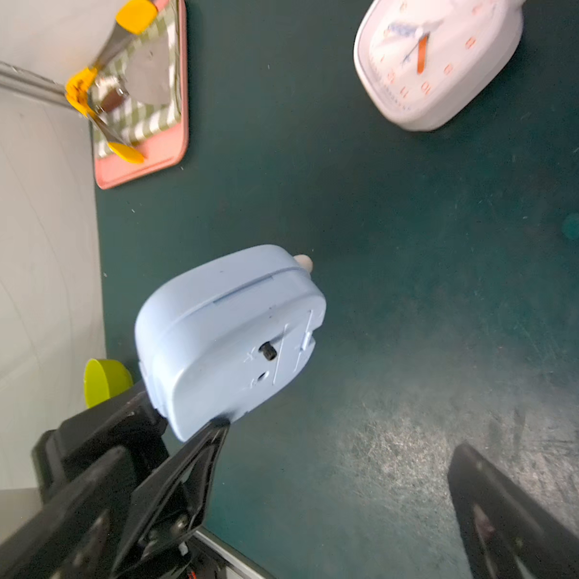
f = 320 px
left or right from the jaws to the white alarm near (x=432, y=49):
Right.
jaw tips to the white alarm near (x=432, y=49) forward along the tool axis:
0.195 m.
the white alarm near (x=432, y=49) vert. offset from the gripper axis, wrist cam:
0.122 m up.
